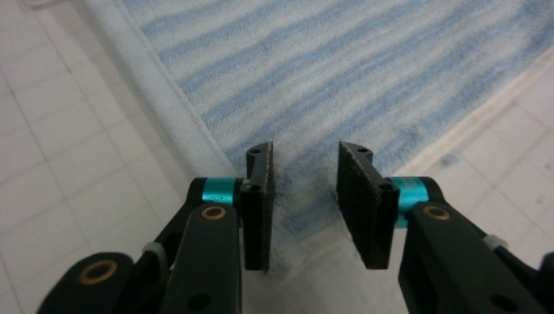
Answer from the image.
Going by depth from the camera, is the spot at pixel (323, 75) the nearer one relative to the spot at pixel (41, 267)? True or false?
false
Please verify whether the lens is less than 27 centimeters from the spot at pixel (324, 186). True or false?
true
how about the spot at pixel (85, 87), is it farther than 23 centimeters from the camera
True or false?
false
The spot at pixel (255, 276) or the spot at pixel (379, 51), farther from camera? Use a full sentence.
Given the spot at pixel (255, 276) and the spot at pixel (379, 51), the farther one from the lens is the spot at pixel (379, 51).
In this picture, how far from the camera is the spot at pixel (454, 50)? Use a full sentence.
The camera is separated from the spot at pixel (454, 50) by 15 centimeters.
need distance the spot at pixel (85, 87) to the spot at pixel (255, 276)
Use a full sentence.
The real-world distance between the spot at pixel (85, 87) and the spot at pixel (255, 276) is approximately 11 centimeters.
